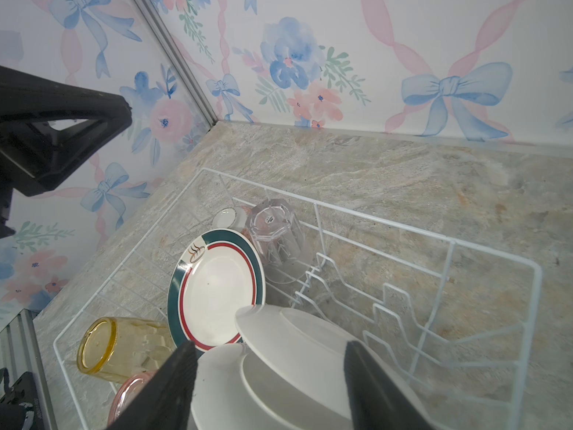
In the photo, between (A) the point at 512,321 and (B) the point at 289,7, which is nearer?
(A) the point at 512,321

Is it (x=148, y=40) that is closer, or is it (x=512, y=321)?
(x=512, y=321)

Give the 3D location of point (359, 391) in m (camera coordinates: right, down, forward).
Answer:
(0.023, 0.053, 0.081)

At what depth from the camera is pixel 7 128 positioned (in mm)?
127

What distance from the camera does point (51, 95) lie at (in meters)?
0.14

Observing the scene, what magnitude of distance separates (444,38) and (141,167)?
0.76 m

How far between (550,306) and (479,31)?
0.33 metres

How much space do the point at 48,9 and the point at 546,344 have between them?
0.96 meters

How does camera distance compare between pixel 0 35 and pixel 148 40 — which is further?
pixel 148 40

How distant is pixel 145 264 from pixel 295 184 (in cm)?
36.5

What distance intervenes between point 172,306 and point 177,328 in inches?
1.28

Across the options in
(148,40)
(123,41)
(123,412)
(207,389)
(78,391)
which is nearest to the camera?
(123,412)

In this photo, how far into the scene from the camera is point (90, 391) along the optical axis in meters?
0.39

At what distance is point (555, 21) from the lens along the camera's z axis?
308 mm

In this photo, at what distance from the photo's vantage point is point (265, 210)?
339 millimetres

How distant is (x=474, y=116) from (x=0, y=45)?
0.89m

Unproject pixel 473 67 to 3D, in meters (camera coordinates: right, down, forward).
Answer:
(0.269, -0.201, 0.376)

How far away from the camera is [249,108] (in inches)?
28.11

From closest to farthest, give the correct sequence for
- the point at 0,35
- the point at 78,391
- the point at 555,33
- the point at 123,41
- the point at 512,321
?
the point at 512,321, the point at 555,33, the point at 78,391, the point at 0,35, the point at 123,41

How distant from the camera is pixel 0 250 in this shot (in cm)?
52.3

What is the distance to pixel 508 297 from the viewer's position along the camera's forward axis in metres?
0.29

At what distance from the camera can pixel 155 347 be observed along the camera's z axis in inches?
13.45

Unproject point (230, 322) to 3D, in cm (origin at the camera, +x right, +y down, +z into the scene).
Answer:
(-7.9, 14.0, 34.0)
